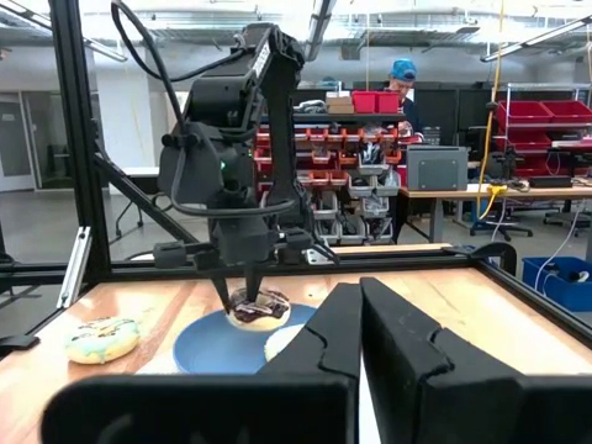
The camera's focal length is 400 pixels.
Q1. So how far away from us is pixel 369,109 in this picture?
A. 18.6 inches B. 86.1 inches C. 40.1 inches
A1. B. 86.1 inches

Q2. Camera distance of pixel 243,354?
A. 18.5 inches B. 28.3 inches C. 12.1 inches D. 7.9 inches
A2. A. 18.5 inches

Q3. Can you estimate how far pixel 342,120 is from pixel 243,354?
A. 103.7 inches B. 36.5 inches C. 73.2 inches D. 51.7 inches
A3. C. 73.2 inches

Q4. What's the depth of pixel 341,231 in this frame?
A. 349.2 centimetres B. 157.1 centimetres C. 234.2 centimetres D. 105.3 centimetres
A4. C. 234.2 centimetres

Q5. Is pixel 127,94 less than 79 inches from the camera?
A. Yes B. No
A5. B. No

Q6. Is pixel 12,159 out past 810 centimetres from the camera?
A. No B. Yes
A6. A. No

